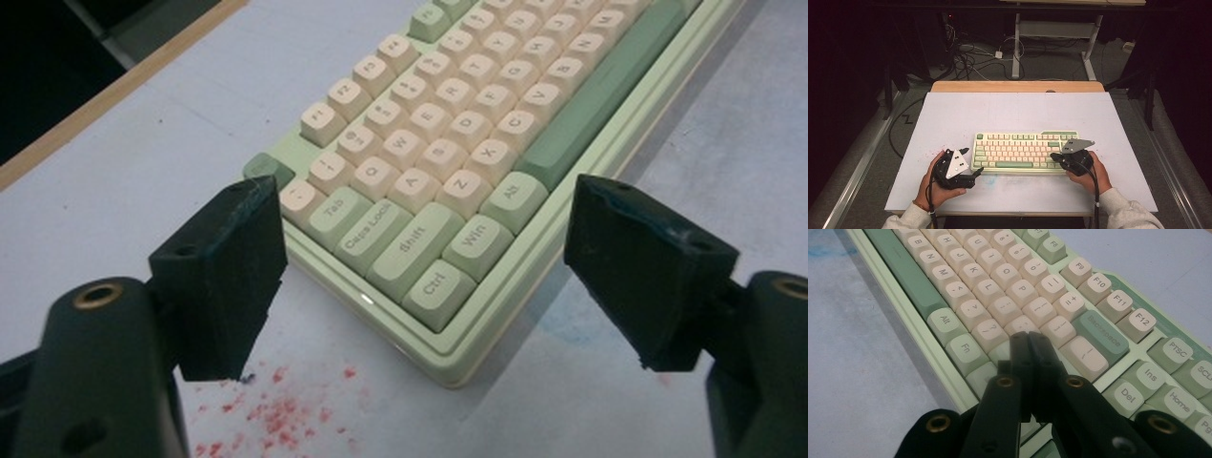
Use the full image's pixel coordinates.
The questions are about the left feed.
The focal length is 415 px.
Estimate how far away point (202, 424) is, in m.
0.170
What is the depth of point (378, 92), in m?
0.210
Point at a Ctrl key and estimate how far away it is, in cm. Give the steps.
Location: (439, 294)
Opposite edges: (418, 319), (457, 269)
Span in the image = √((457 - 418)² + (319 - 269)²) = 63 px
Real span ≈ 2.2 cm
Depth = focal length · real span / span in the image = 415 · 2.2 / 63 = 14.5 cm
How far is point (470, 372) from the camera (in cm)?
14.8
